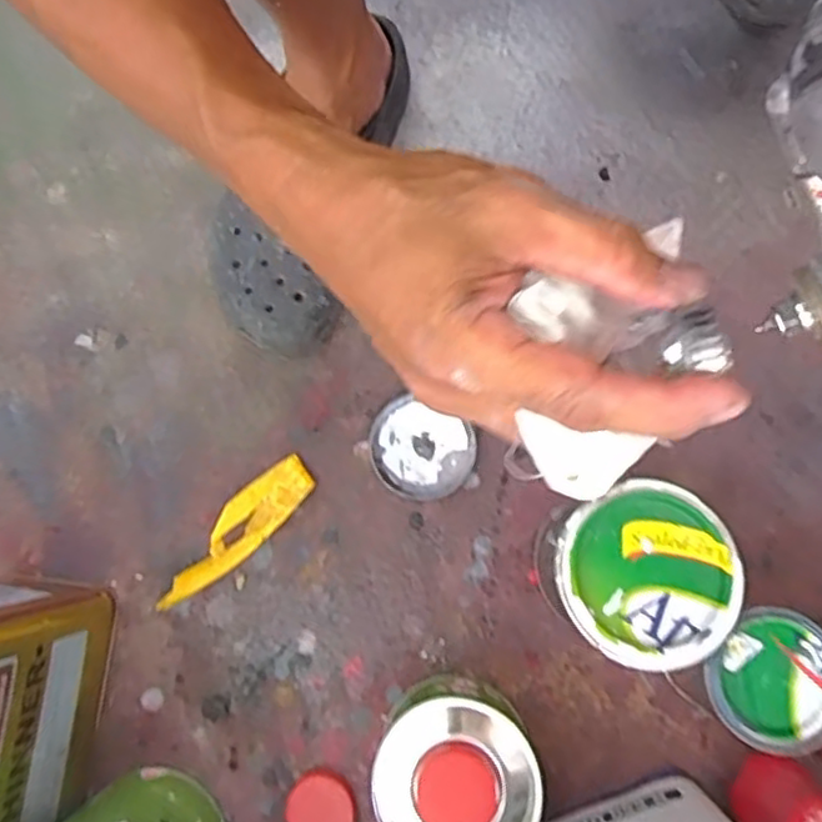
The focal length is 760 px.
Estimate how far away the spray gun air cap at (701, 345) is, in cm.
24.2
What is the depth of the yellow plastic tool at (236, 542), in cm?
55.7
